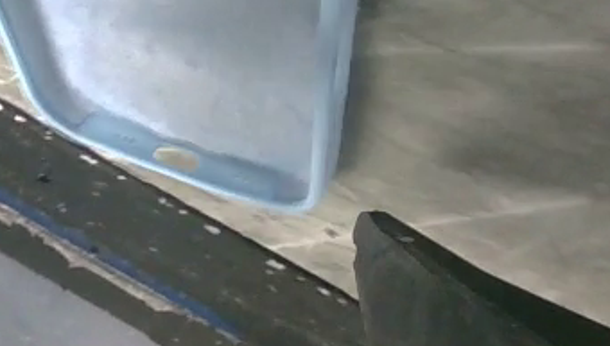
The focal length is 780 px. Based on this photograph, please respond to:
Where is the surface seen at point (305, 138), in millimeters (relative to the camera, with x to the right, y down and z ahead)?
(0, -7, 171)

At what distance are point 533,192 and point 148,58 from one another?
83 mm

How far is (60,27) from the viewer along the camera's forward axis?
169 mm

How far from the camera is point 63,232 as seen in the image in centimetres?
27.0

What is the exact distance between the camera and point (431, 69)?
0.144 metres

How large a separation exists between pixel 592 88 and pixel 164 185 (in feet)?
0.394

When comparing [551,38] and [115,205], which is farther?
[115,205]

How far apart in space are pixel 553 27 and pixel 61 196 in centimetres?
17.2

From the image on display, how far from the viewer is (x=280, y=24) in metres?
0.147

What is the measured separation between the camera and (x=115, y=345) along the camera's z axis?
1.163ft

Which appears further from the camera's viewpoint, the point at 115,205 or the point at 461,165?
the point at 115,205

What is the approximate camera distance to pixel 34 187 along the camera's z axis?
253mm

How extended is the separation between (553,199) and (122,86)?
0.311 ft

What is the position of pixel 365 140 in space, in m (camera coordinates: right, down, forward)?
(0.012, -0.007, 0.168)

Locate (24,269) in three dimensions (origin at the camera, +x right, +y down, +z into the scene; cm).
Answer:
(-11.9, 4.2, 31.9)

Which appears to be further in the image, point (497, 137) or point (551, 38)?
point (497, 137)

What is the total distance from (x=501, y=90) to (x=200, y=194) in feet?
0.320

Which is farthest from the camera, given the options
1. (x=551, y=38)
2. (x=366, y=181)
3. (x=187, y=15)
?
(x=366, y=181)

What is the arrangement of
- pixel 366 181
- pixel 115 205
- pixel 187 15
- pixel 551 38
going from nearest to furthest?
pixel 551 38 < pixel 187 15 < pixel 366 181 < pixel 115 205

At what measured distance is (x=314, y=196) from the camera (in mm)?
175

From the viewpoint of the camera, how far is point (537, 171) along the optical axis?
157 mm

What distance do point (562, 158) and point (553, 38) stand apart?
30 millimetres

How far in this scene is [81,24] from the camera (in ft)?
0.539
